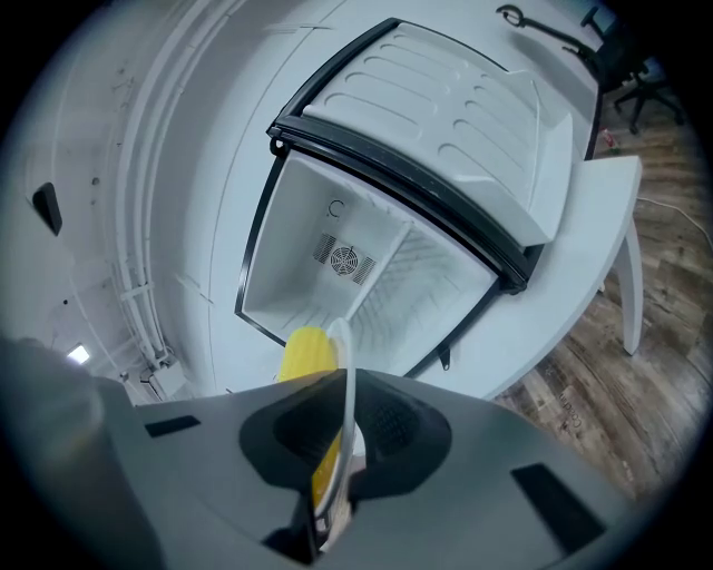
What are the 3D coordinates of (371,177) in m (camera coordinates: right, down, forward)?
(0.028, -0.145, 0.203)

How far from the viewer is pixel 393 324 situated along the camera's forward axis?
52.9 centimetres

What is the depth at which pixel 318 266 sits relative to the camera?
20.40 inches

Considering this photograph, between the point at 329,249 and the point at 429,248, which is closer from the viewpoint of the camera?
the point at 429,248

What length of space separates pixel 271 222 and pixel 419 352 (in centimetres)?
40.2

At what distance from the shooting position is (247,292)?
34.9 cm

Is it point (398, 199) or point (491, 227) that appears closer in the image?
point (491, 227)

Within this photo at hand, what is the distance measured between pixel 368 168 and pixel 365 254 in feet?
0.962

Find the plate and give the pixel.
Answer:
(348,365)

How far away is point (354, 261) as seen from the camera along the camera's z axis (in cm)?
48.5

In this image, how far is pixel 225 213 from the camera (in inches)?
39.85

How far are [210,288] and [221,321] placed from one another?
35.0cm

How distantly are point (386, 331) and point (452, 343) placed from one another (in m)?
0.261

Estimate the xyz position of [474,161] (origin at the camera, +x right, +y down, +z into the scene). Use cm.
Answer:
(16.8, -16.8, 16.8)

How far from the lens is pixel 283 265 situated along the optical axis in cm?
44.3

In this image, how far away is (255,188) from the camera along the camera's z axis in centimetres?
91.4

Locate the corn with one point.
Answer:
(306, 351)

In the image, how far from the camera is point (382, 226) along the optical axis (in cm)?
43.9

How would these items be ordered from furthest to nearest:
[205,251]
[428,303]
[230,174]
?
[205,251], [230,174], [428,303]
